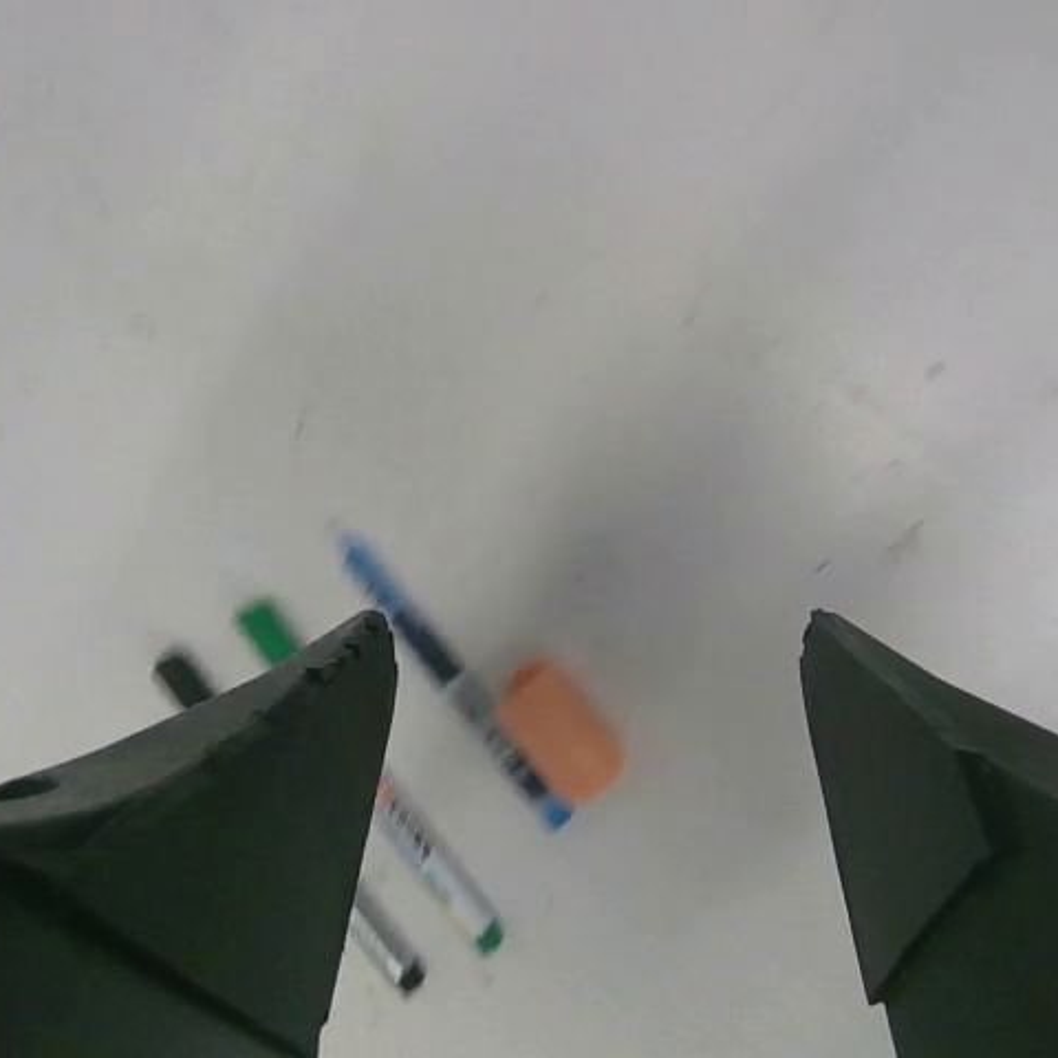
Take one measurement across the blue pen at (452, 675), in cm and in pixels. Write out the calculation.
Real size: about 11.9 cm
Edge pixels: (341, 531), (565, 821)
Apparent size = sqrt((565 - 341)^2 + (821 - 531)^2) = 366 px
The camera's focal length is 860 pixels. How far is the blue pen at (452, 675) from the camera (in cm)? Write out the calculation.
Depth = focal length * real size / apparent size = 860 * 11.9 / 366 = 28.0 cm
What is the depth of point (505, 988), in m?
0.284
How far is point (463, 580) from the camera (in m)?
0.277
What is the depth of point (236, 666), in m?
0.293
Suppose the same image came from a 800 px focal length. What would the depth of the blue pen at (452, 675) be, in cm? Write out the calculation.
Depth = focal length * real size / apparent size = 800 * 11.9 / 366 = 26.0 cm
